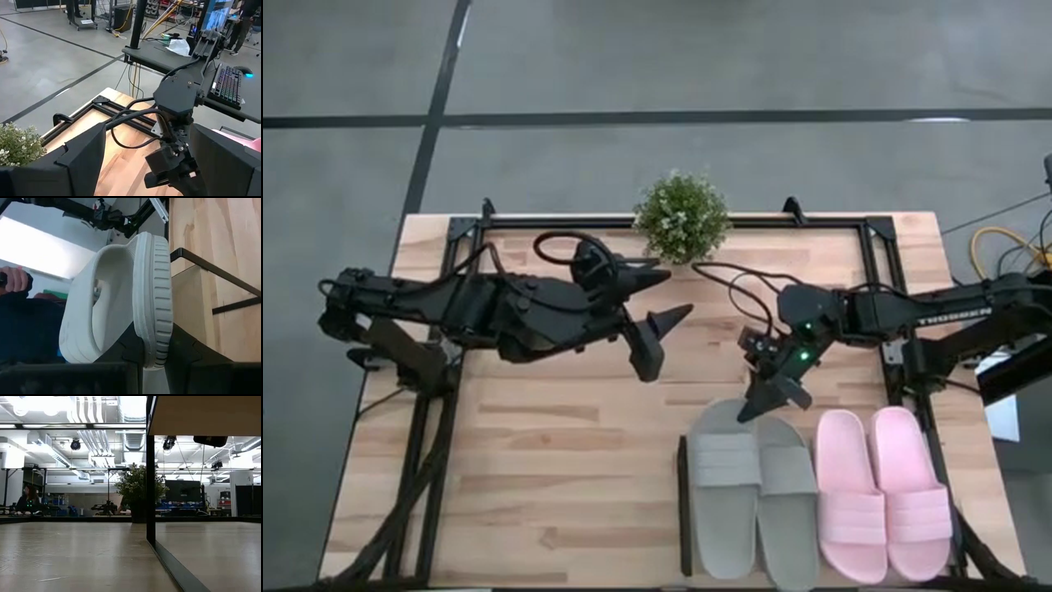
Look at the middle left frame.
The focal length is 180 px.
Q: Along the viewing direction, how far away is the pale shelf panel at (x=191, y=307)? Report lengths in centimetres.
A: 18.3 centimetres
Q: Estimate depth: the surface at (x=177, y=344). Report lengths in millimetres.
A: 72 millimetres
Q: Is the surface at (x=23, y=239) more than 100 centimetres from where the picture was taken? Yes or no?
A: Yes
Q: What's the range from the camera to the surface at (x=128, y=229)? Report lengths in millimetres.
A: 788 millimetres
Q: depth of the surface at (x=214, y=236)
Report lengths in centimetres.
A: 37.3 centimetres
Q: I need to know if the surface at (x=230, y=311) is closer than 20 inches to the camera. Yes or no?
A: Yes
